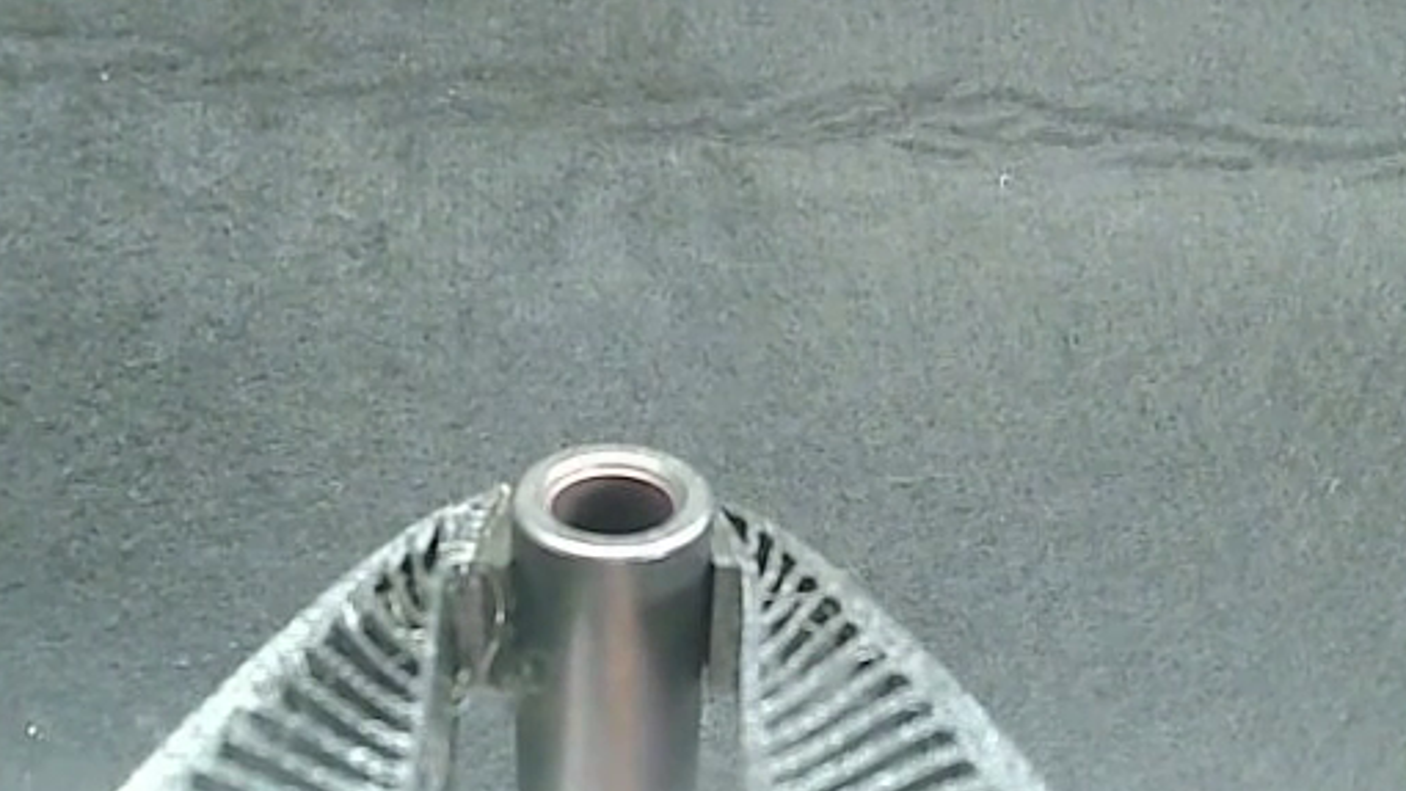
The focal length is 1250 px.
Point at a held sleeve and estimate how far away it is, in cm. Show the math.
Pixel: (607, 704)
Edges: (504, 636), (707, 658)
Span in pixels = √((707 - 504)² + (658 - 636)²) = 204 px
True span ≈ 2.0 cm
Depth = focal length × true span / span in pixels = 1250 × 2.0 / 204 = 12.3 cm
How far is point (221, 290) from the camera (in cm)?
22.1
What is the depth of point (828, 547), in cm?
24.0
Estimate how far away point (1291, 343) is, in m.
0.287
